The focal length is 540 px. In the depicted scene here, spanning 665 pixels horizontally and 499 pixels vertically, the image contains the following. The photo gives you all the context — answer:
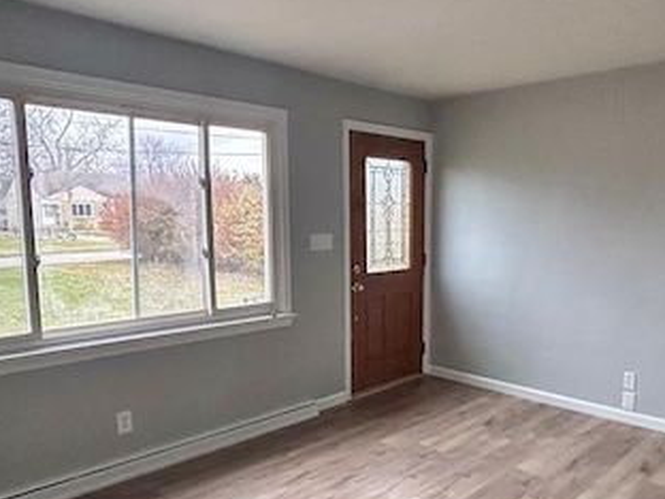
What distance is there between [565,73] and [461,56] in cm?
93

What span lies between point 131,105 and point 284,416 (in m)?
2.22

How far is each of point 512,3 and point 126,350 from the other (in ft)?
8.84

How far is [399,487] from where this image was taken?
283 cm

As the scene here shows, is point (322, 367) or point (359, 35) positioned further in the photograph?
point (322, 367)

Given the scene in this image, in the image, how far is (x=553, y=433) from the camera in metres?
3.48

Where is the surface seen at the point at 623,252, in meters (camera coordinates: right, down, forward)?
(2.07, 0.03, 3.67)

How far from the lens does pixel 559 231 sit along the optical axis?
402cm

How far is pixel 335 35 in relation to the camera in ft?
10.3

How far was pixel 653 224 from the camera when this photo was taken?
354cm

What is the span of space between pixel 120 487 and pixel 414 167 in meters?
3.36

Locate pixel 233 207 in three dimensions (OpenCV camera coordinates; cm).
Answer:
(-63, -26, 362)

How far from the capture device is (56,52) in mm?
2878

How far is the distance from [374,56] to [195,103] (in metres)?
1.16

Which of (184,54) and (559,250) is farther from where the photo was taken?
(559,250)

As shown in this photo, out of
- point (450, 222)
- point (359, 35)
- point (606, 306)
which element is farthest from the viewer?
point (450, 222)

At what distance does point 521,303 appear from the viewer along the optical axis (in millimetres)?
4260

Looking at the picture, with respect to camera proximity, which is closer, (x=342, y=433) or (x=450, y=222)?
(x=342, y=433)

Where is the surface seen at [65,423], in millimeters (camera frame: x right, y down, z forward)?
(-1396, 928, 2876)

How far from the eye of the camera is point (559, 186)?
4.02 meters

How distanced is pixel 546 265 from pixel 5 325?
3.56 meters

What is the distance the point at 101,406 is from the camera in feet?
9.85

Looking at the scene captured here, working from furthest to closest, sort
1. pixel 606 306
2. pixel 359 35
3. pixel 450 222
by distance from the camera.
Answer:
1. pixel 450 222
2. pixel 606 306
3. pixel 359 35
